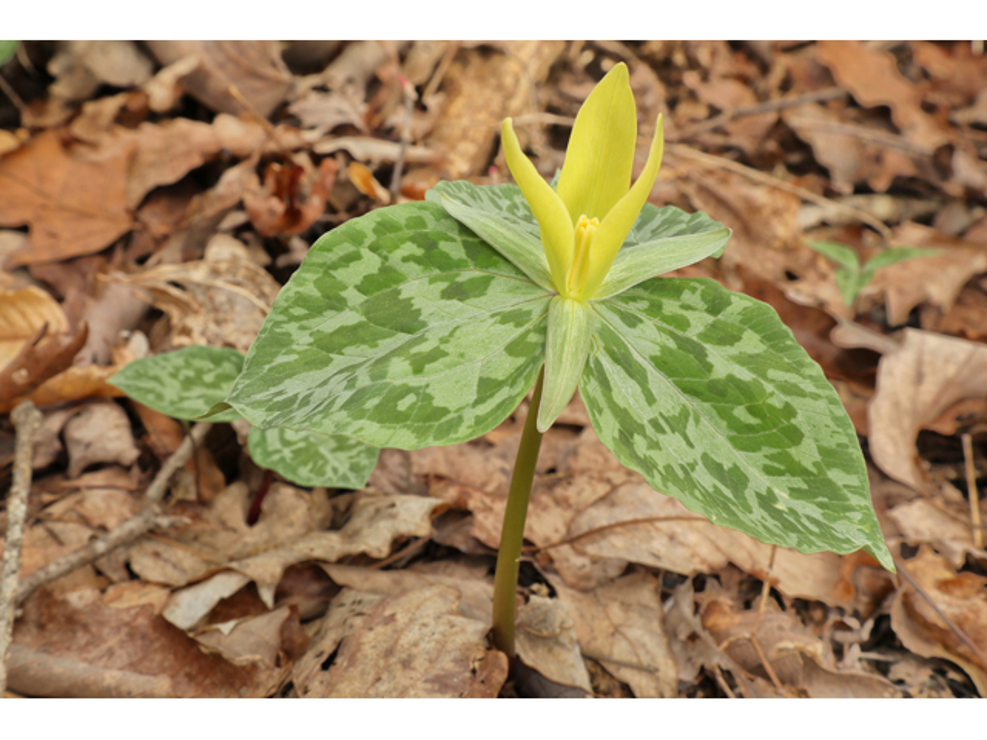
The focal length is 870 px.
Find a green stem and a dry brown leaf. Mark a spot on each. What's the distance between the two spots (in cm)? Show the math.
Green stem: at (515, 528), depth ≈ 20.3 cm
Dry brown leaf: at (273, 541), depth ≈ 27.4 cm
Gap in the image plane ≈ 7.6 cm
Depth gap = 27.4 - 20.3 = 7.1 cm
Distance = sqrt(gap in the image plane^2 + depth gap^2) = sqrt(7.6^2 + 7.1^2) = 10.4 cm
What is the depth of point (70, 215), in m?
0.352
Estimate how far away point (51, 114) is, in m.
0.374
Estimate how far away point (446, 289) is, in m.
0.179
